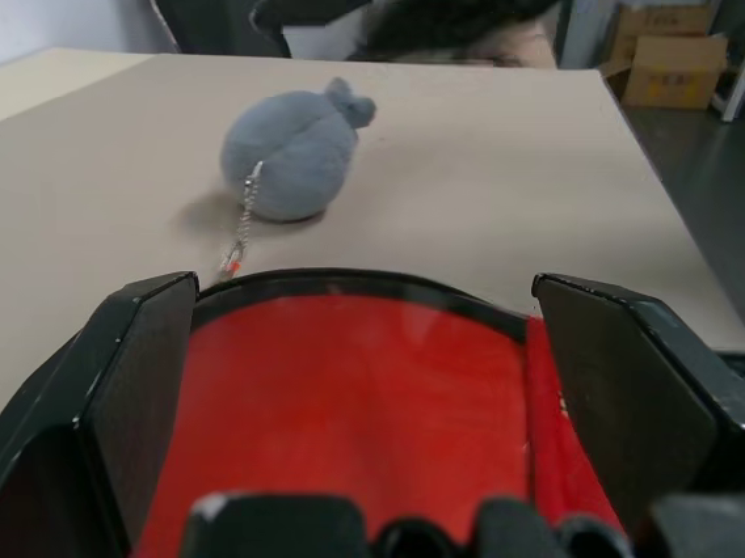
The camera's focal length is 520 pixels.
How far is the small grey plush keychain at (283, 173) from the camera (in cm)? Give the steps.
Real span ≈ 7.4 cm
Edge pixels: (242, 117), (314, 215)
Apparent span = √((314 − 242)² + (215 − 117)²) = 122 px
Distance = focal length × real span ÷ apparent span = 520 × 7.4 ÷ 122 = 31.5 cm
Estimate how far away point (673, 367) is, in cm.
6.4
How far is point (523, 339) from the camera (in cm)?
21.8
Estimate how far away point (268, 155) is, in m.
0.30
